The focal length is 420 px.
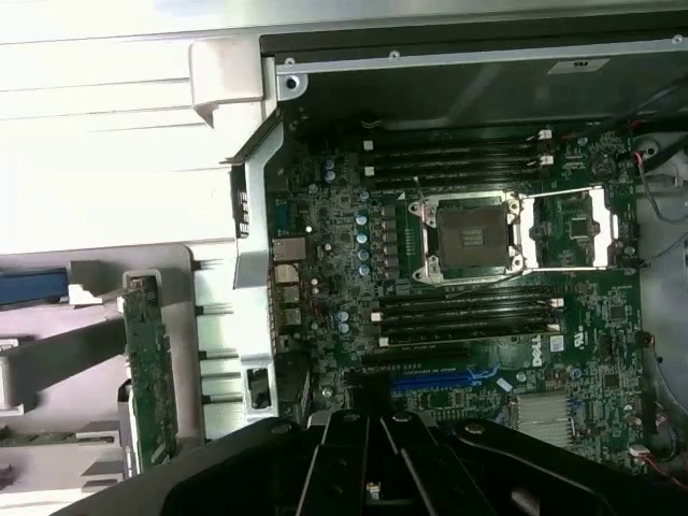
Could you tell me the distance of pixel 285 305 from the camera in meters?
0.336

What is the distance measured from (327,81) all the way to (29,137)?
306mm

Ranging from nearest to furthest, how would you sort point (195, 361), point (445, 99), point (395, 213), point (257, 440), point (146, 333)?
point (257, 440), point (445, 99), point (146, 333), point (395, 213), point (195, 361)

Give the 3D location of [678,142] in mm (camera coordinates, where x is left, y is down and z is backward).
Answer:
(-296, -107, -369)

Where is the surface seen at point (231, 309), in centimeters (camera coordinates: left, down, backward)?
(9.7, 4.0, -37.1)

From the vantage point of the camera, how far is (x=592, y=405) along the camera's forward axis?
0.360m

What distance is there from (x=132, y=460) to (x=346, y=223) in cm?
23.5

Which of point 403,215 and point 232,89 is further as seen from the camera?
point 403,215

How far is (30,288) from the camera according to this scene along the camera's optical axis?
0.953 feet

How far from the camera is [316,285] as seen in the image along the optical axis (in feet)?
1.133

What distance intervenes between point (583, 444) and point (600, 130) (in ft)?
0.879

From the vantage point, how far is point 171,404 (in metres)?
0.345

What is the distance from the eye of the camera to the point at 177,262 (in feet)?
1.199

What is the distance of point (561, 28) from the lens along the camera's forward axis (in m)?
0.201

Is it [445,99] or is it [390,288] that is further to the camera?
[390,288]

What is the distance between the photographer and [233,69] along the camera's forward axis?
0.199 m

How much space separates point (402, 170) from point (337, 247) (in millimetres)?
83

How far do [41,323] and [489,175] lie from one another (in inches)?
15.90

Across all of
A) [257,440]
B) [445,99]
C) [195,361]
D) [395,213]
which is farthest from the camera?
[195,361]

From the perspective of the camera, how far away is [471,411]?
1.173 feet

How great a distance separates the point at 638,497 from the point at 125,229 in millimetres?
388

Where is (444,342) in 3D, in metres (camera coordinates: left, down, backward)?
(-0.084, 0.065, -0.350)

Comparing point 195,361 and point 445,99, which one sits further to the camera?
point 195,361
